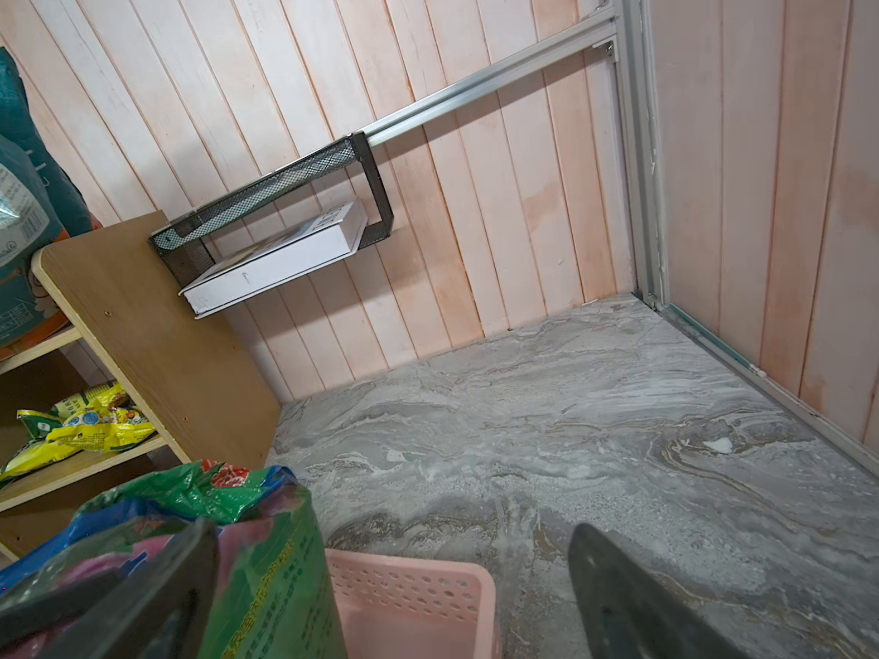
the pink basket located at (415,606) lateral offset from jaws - 1.9 cm to the right
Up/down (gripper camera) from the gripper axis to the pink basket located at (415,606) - down
